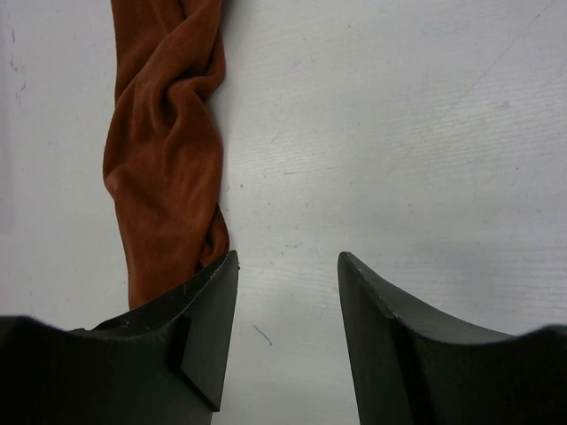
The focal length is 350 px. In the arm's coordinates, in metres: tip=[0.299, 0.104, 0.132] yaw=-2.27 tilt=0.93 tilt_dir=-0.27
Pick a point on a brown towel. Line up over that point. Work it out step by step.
Brown towel: pixel (162, 166)
Spot straight below the gripper: (369, 234)
Offset right in the picture ≈ -0.199 m
Offset up in the picture ≈ 0.056 m
Picture right, in the arm's axes = (cos(yaw), sin(yaw)) = (cos(-2.27), sin(-2.27)) = (-0.644, -0.765)
Picture up, in the arm's axes = (-sin(yaw), cos(yaw)) = (0.765, -0.644)
Move = offset right * picture right + offset up * picture up = -0.199 * (-0.644, -0.765) + 0.056 * (0.765, -0.644) = (0.171, 0.116) m
Target = tip + move = (0.299, 0.104) + (0.171, 0.116) = (0.470, 0.220) m
Distance to move = sqrt(0.171^2 + 0.116^2) = 0.207 m
Lined up before the move (within 0.02 m)? 0.207 >= 0.02, so no
